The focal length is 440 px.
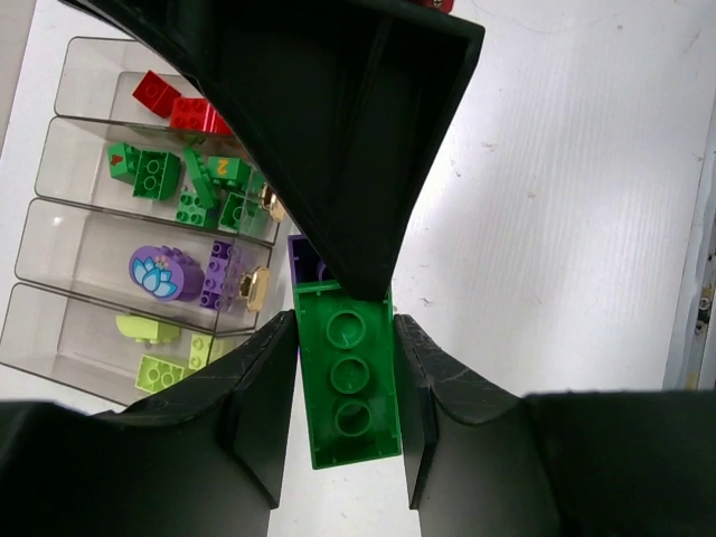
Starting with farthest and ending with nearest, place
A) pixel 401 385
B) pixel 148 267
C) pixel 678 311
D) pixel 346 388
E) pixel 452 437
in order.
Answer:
pixel 148 267, pixel 678 311, pixel 346 388, pixel 401 385, pixel 452 437

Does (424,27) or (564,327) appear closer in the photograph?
(424,27)

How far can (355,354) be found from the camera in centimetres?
14.4

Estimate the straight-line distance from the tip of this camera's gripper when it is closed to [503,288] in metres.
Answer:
0.235

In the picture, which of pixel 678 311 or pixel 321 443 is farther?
pixel 678 311

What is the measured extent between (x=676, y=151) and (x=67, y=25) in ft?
2.049

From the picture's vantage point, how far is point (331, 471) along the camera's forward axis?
0.376m

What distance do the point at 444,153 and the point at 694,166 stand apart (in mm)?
186

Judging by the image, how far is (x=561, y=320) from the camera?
33.8 centimetres

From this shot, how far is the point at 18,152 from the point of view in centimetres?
49.6

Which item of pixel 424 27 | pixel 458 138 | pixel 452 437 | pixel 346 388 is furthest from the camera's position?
pixel 458 138

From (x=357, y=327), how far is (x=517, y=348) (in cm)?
24.0

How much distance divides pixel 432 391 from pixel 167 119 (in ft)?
1.509

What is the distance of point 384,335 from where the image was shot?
0.145 metres

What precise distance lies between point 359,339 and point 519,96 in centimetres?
30.6

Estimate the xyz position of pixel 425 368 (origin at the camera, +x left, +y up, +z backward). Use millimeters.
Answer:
(-14, -20, -95)

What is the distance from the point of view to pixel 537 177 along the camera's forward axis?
352 millimetres

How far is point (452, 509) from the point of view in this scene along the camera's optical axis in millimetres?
67

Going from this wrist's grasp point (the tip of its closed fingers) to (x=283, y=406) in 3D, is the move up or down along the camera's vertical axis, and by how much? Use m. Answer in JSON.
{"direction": "down", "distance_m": 0.021}

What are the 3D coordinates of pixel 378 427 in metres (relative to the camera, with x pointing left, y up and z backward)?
(-0.006, -0.052, -0.148)

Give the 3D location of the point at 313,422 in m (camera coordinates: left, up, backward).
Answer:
(0.016, -0.049, -0.145)

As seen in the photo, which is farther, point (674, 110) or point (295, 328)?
point (674, 110)

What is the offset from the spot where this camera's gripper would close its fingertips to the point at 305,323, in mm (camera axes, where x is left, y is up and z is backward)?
(12, 0, 8)

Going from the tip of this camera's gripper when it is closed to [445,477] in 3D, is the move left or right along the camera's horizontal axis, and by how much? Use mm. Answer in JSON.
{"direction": "right", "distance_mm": 17}

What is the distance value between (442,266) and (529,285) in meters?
0.070

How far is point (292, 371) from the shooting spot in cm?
13.9

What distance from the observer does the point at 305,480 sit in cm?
38.0
